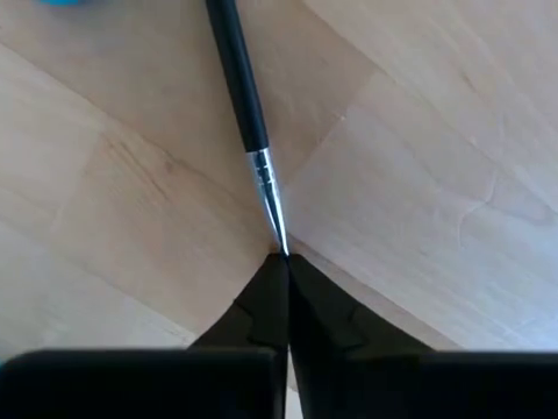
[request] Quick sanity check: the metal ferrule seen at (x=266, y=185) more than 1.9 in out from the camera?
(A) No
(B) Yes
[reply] B
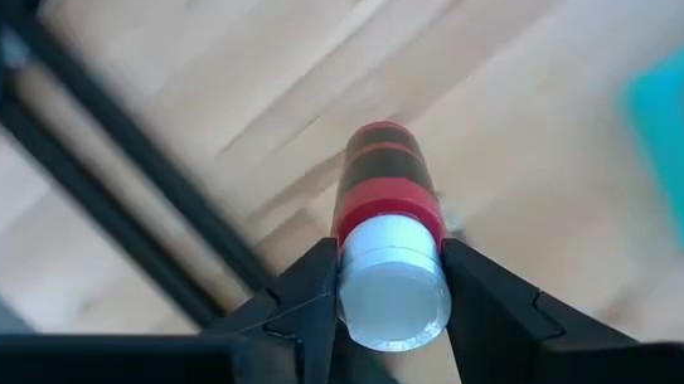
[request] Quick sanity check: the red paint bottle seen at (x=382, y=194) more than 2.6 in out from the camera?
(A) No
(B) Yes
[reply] B
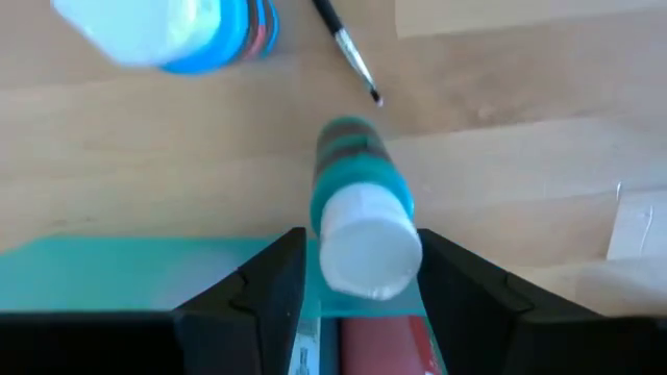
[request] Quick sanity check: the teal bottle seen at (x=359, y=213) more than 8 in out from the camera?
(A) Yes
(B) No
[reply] B
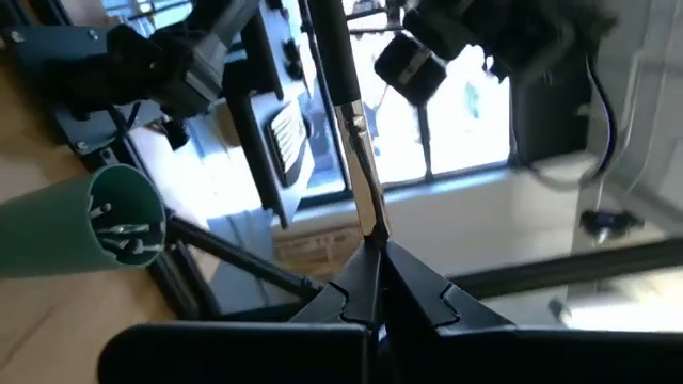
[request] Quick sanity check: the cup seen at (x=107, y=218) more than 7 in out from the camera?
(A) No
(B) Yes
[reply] B
